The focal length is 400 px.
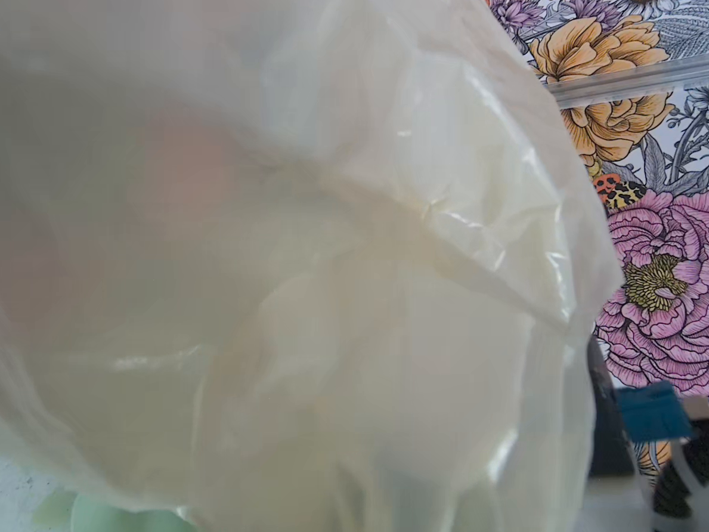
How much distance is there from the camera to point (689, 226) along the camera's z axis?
67.1 cm

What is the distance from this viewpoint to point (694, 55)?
0.67 meters

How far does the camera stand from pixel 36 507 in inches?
8.92

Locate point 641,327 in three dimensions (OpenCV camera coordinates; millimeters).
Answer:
(510, 99, 693)

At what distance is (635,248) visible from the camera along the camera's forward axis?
2.341ft

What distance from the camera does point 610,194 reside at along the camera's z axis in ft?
2.46

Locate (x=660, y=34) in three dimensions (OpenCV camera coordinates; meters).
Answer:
(0.537, -0.379, 0.635)

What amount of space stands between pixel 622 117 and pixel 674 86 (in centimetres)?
9.8

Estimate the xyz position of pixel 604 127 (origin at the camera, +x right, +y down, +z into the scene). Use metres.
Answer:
(0.516, -0.266, 0.771)

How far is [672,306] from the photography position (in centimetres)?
67.1

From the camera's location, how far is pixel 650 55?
68.3 cm

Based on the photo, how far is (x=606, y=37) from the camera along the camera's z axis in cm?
66.2

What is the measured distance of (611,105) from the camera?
2.525 ft
